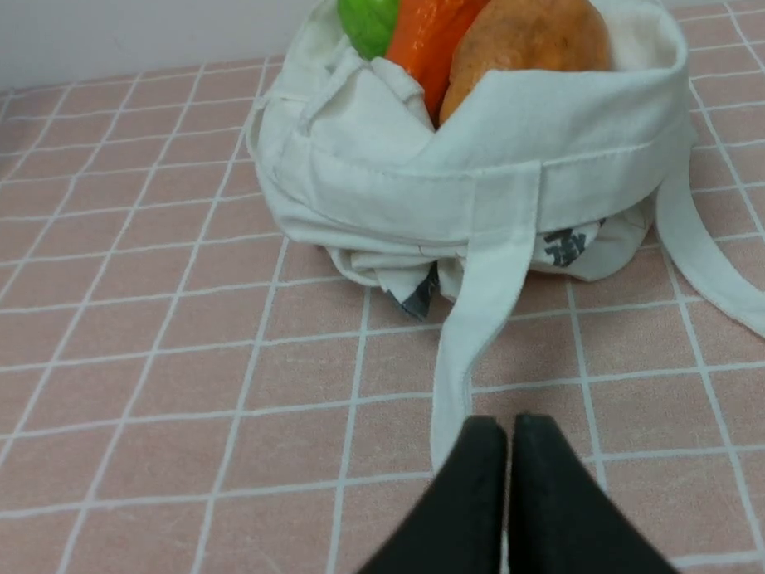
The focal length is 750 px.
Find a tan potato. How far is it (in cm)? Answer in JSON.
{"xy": [539, 29], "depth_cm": 29.4}
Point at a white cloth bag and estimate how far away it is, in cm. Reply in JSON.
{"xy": [557, 153], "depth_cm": 27.1}
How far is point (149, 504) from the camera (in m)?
0.276
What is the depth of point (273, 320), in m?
0.348
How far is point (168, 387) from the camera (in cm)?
31.9
